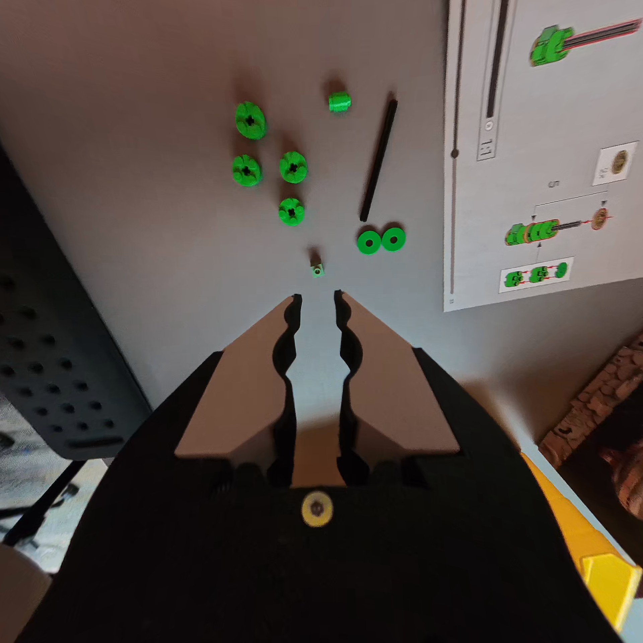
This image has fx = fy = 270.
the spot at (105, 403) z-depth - 22 cm
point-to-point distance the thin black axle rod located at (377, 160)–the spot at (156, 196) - 14 cm
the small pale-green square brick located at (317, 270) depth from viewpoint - 19 cm
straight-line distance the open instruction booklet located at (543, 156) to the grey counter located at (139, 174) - 24 cm
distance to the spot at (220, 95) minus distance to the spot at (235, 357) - 6 cm
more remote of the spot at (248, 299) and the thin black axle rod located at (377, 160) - The spot at (248, 299)
